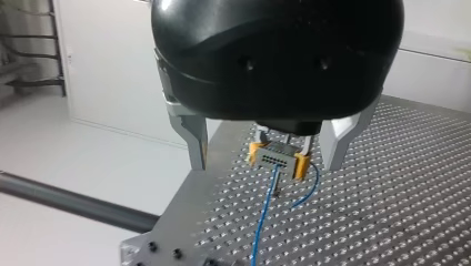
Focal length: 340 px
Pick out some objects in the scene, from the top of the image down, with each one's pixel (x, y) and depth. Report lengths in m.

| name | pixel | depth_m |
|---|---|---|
| black metal pipe | [53, 19] | 1.790 |
| white cabinet | [432, 64] | 1.241 |
| white cabinet | [113, 83] | 1.652 |
| black metal pipe | [16, 83] | 1.915 |
| black metal pipe | [100, 211] | 0.469 |

